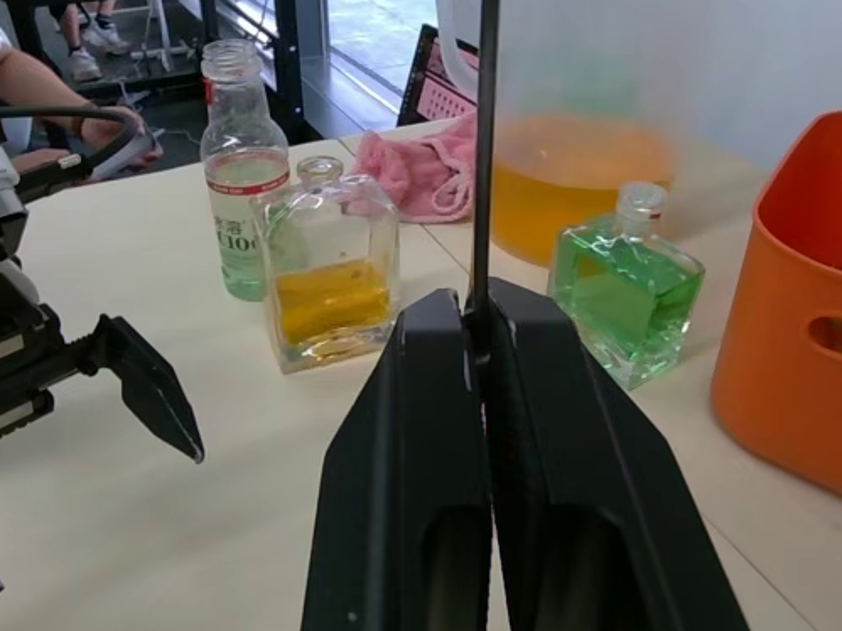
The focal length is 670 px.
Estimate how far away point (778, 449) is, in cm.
38.9
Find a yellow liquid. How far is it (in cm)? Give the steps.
Pixel: (340, 296)
Opposite edges: (281, 312), (387, 290)
Apparent span = √((387 − 281)² + (312 − 290)²) = 108 px
Real span ≈ 7.3 cm
Distance from the camera = focal length × real span / apparent span = 670 × 7.3 / 108 = 45.3 cm
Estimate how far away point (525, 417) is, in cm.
6.6
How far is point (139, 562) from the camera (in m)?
0.338
